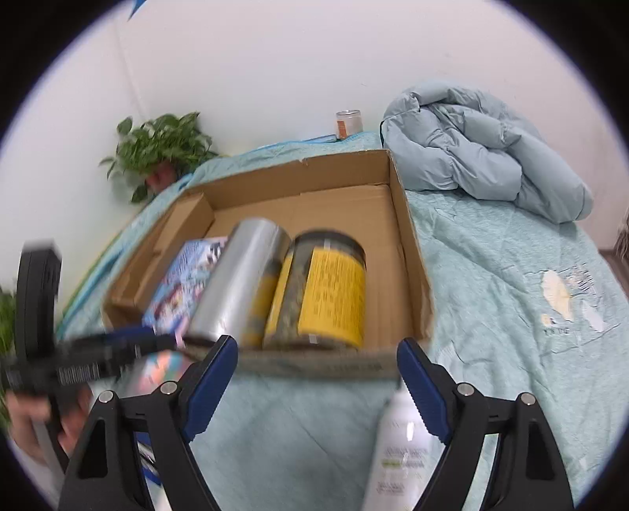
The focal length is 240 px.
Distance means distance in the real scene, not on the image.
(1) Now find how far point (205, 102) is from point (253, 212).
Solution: 27.0 inches
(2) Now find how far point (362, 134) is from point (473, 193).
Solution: 20.2 inches
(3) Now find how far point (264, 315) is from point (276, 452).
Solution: 5.2 inches
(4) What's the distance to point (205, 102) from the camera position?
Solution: 28.4 inches
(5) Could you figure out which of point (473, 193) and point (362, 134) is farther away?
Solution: Point (362, 134)
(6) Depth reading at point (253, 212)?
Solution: 18.7 inches
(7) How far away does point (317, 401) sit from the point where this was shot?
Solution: 7.7 inches
